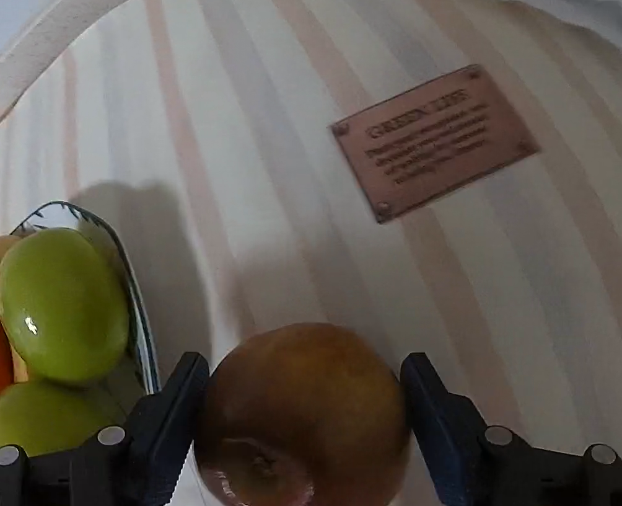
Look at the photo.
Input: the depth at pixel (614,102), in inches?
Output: 5.0 inches
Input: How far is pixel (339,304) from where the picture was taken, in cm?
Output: 14.2 centimeters
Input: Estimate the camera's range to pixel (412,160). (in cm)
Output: 14.6 centimeters
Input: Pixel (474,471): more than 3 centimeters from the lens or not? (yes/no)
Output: yes
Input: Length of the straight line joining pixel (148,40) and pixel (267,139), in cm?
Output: 13.1 centimeters
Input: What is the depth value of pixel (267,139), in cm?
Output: 16.5 centimeters
